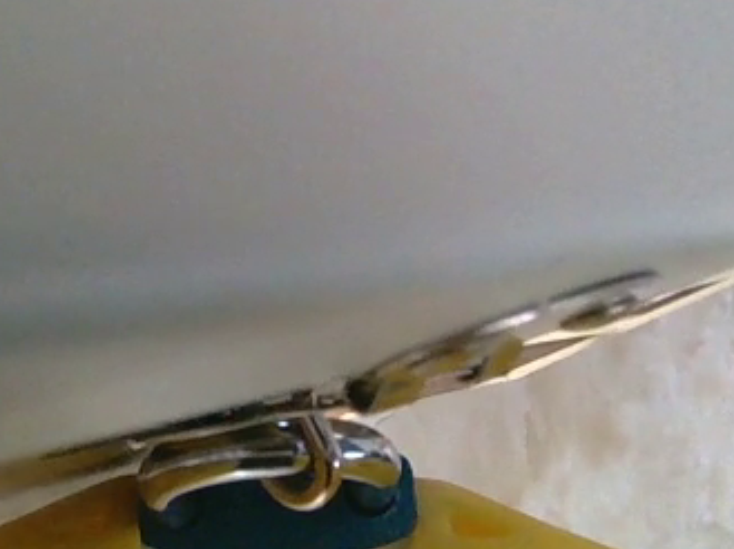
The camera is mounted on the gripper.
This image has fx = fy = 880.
Quick one: depth of the padlock seen at (284, 530)?

roughly 0.079 m

is the spot at (215, 543) closer than 0.06 m to the camera

no

What is the direct line distance between the padlock seen at (284, 530) and the spot at (172, 440)?

roughly 0.013 m

The spot at (487, 458) and the spot at (172, 440): which of them is farther from the lens?

the spot at (487, 458)

Which has the larger distance to the camera, the spot at (476, 208) or the spot at (558, 487)?

the spot at (558, 487)

Which has more distance from the camera: the spot at (10, 208) or the spot at (554, 509)?

the spot at (554, 509)

What's the distance between the spot at (476, 208) and the spot at (558, 487)?

roughly 0.242 m

How far would I have to move to get from the spot at (487, 458) to the spot at (215, 543) in a straight line?

roughly 0.190 m

